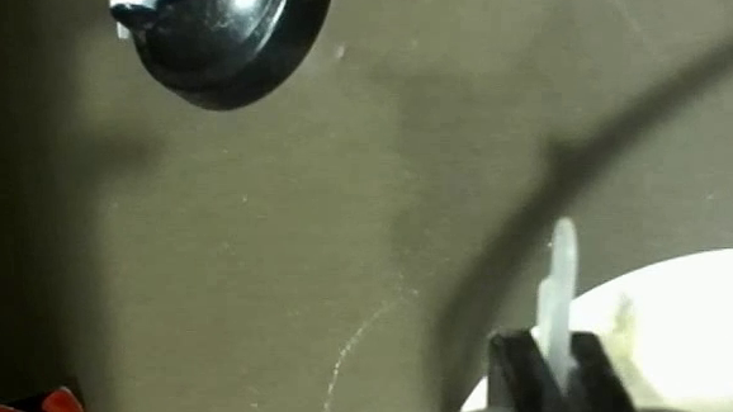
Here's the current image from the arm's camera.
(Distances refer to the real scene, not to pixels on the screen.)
What is the Euclidean distance between the spot at (449, 58) and the spot at (141, 24)?

12.7 centimeters

What's farther from the viewpoint: the spot at (141, 24) or the spot at (51, 230)?

the spot at (51, 230)

Give me the depth of the spot at (0, 13).

50.7 centimeters

How far off is the spot at (69, 259) from whoever took this picture?

43.2 centimeters

